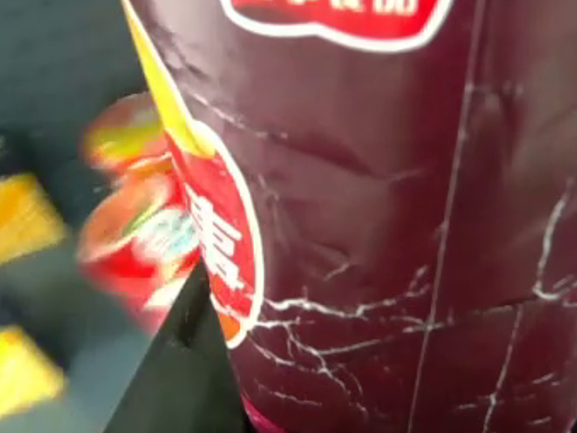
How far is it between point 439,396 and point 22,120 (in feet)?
1.547

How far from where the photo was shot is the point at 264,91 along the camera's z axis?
0.137ft

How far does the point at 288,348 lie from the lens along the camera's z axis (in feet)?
0.198

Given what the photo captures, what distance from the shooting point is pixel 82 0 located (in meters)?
0.420

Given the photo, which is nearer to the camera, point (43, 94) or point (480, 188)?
point (480, 188)

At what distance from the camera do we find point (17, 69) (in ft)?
1.428

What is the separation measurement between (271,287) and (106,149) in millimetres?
378

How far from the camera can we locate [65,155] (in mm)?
496

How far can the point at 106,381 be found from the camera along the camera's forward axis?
0.400m

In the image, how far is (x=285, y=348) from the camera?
6.1 cm

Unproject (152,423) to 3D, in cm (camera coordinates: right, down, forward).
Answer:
(-1.7, 2.7, 7.4)

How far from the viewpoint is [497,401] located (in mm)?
61

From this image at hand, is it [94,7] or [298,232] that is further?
[94,7]

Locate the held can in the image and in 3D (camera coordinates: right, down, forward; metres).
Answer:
(472,152), at (0.014, -0.005, 0.041)

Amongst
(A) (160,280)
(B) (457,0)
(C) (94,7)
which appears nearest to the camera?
(B) (457,0)

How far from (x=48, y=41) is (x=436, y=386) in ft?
1.457

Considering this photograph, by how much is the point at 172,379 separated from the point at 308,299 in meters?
0.035

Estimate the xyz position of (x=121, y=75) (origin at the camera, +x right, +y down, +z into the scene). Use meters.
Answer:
(-0.135, -0.115, 0.469)

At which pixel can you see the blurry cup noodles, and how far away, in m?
(131, 220), 0.348 m
